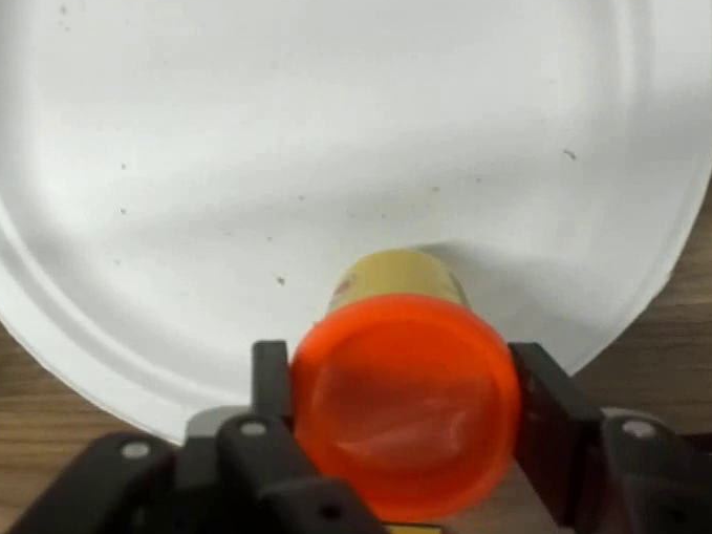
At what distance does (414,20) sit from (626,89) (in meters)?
0.055

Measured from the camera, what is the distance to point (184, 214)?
23.2 centimetres

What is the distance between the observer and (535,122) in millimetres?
209

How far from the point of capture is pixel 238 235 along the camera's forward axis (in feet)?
0.763

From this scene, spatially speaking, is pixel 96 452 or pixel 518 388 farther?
pixel 518 388

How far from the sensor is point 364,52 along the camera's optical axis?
0.208 meters

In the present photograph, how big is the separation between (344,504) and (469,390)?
62 mm

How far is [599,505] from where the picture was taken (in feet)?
0.394

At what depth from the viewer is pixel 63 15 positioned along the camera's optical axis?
0.211 meters

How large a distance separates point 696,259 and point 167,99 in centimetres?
15.3

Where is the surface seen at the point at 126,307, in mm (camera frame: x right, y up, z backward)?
(-74, -13, -240)

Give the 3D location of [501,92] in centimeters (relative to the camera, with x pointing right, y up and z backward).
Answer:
(3.7, 4.5, -20.7)

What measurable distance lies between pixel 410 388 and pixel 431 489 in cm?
2.1

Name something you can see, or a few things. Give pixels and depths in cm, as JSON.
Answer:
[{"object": "orange-lidded tub", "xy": [406, 405], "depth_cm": 15.5}, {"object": "plate", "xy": [266, 39], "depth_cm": 21.0}]

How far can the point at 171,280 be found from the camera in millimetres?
241

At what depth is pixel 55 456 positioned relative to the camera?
0.282 m

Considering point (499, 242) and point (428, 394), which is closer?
point (428, 394)

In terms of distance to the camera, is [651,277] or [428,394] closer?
[428,394]
